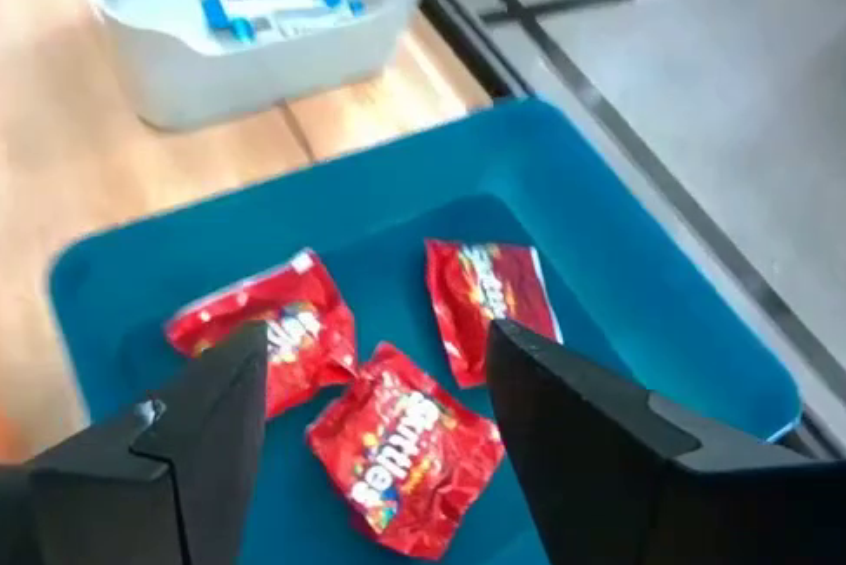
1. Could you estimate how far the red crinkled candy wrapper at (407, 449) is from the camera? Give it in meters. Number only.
0.24
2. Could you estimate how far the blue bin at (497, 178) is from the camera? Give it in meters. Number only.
0.33
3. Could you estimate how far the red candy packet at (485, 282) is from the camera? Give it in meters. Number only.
0.29
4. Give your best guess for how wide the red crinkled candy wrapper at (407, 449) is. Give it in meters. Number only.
0.07
